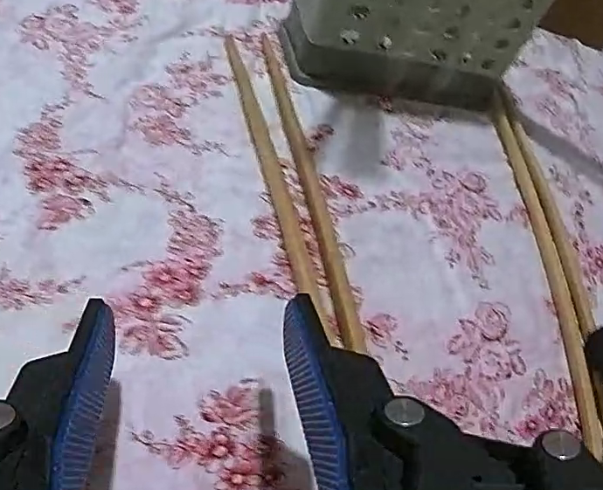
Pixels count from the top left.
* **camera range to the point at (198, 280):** 7.0 in
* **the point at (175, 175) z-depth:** 7.9 in
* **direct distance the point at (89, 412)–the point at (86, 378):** 0.3 in
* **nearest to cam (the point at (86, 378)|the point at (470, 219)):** the point at (86, 378)
